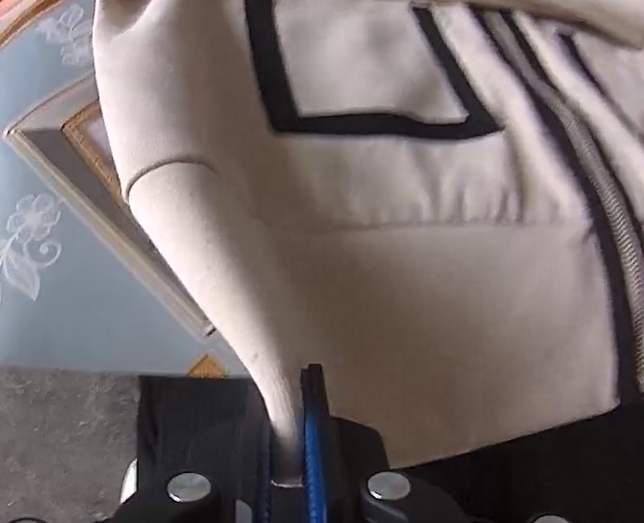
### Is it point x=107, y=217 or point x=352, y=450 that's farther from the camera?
point x=107, y=217

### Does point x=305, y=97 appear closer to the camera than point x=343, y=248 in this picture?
No.

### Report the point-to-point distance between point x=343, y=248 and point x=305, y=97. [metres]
0.083

